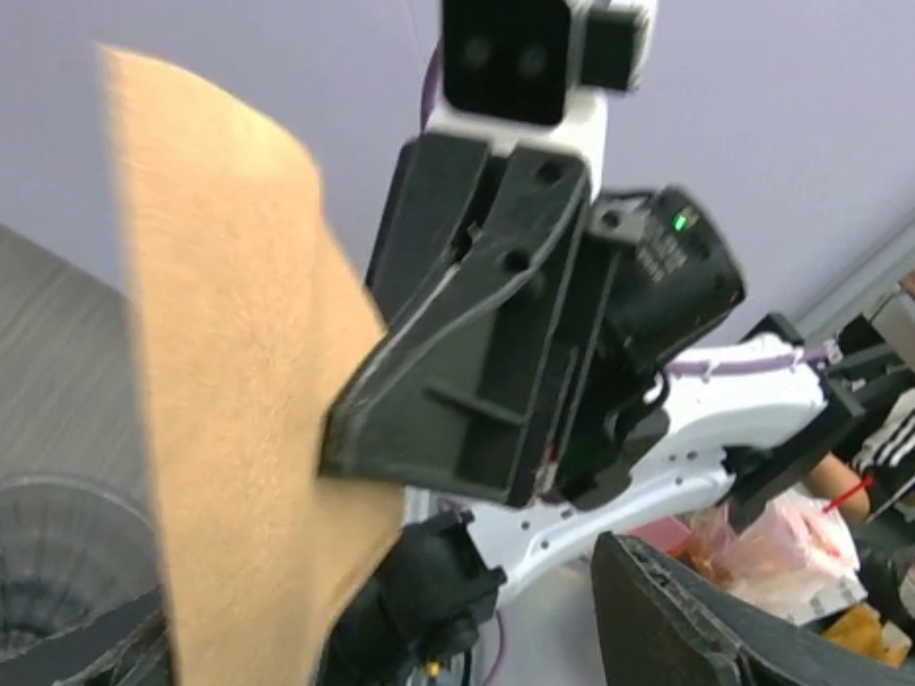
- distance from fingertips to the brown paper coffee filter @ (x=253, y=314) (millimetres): 62
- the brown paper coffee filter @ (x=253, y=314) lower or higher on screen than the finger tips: higher
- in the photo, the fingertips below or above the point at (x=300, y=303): below
